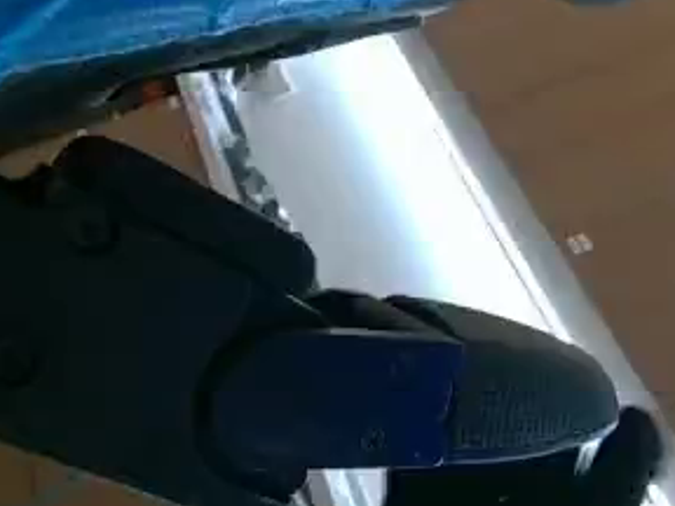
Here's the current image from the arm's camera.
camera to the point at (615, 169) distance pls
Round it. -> Depth: 2.20 m.
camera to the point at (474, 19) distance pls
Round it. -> Depth: 2.66 m.
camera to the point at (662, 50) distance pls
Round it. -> Depth: 2.39 m.
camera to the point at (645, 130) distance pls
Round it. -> Depth: 2.24 m.
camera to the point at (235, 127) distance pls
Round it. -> Depth: 2.88 m.
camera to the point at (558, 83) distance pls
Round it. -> Depth: 2.42 m.
